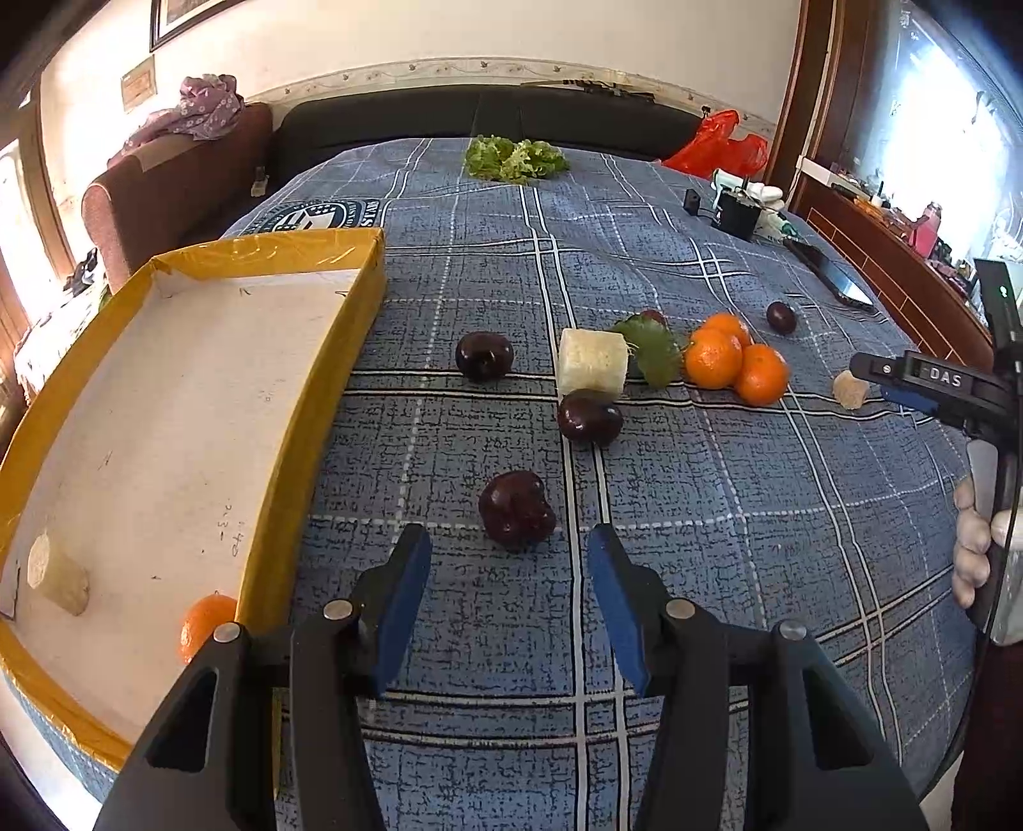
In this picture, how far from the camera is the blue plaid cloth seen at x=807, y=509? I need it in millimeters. 165
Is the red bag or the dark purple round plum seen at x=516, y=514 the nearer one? dark purple round plum
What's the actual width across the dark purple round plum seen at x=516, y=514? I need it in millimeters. 24
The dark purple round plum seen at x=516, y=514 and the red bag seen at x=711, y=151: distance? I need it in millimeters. 1292
